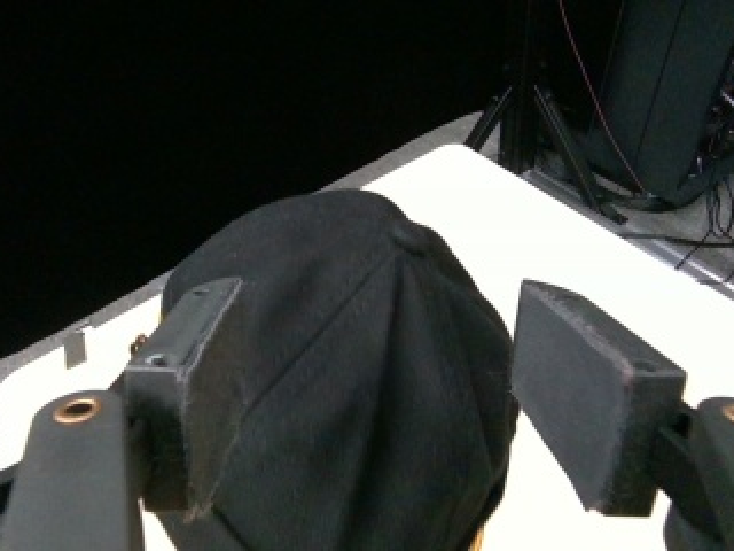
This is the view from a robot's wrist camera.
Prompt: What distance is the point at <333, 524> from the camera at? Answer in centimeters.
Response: Somewhere near 15 centimeters.

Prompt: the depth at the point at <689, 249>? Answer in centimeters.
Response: 132 centimeters.

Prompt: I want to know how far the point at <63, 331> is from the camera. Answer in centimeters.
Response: Close to 119 centimeters.

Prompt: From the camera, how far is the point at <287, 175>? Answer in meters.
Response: Roughly 1.25 meters.

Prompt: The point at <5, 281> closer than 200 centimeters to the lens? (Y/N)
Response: Y.

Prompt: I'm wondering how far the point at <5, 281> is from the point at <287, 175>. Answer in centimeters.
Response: Around 68 centimeters, point to point.

